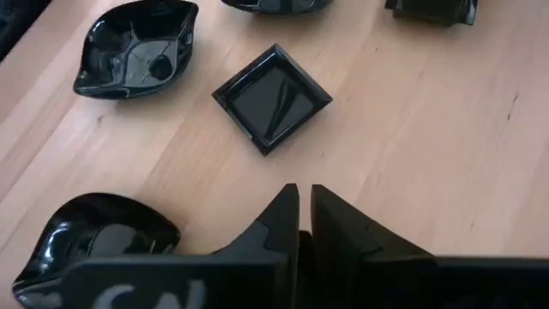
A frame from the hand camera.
1. A vertical line starts at the photo's centre and slides sideways. To cross the leaf-shaped plate seen at (137, 47) before reaching a side edge, which way should it slide, right or left?
left
2. To retreat from the leaf-shaped plate seen at (137, 47), should a gripper at the image's centre head right or left in the picture?
right
